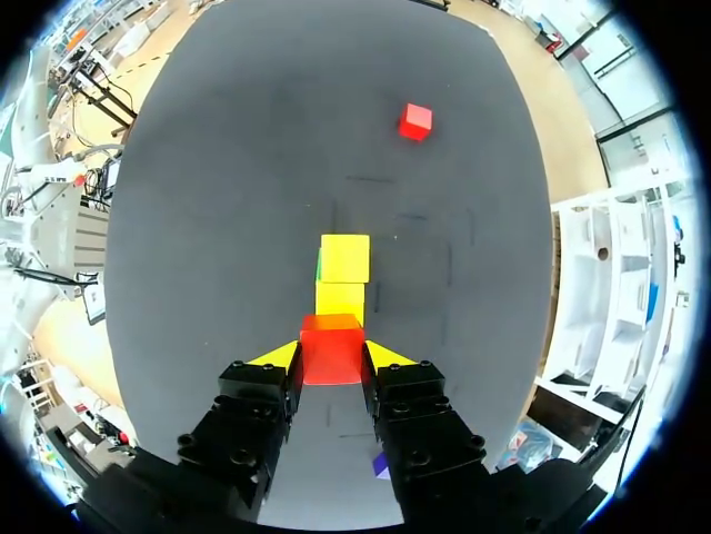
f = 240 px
The segment joining the red cube at pixel column 416, row 121 and the yellow cube at pixel column 344, row 253 has a length of 17.9 cm.
The width of the yellow cube at pixel column 344, row 253 is 3.0 cm.
